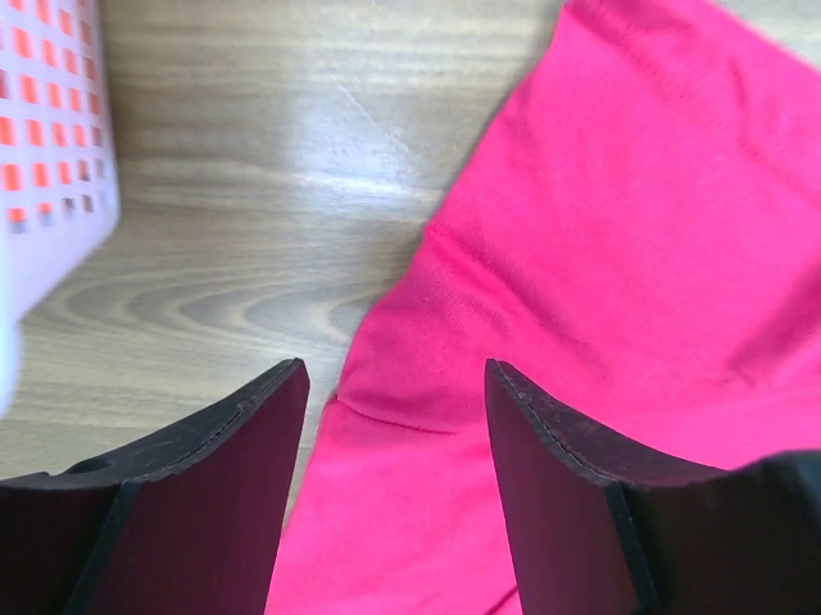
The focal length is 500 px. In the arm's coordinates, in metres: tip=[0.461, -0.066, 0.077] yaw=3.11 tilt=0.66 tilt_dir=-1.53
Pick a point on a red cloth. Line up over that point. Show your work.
Red cloth: pixel (622, 244)
Spot straight below the gripper: (406, 323)
Gap right in the picture ≈ 0.081 m
Gap up in the picture ≈ 0.033 m
Picture right, in the arm's axes = (cos(yaw), sin(yaw)) = (cos(3.11), sin(3.11)) = (-1.000, 0.032)
Picture up, in the arm's axes = (-sin(yaw), cos(yaw)) = (-0.032, -1.000)
Move = gap right × picture right + gap up × picture up = 0.081 × (-1.000, 0.032) + 0.033 × (-0.032, -1.000) = (-0.082, -0.030) m
Goal = tip + move = (0.461, -0.066) + (-0.082, -0.030) = (0.379, -0.096) m
Length of the move = √((-0.082)² + (-0.030)²) = 0.087 m
Already lined up (within 0.02 m)? 0.087 ≥ 0.02, so no
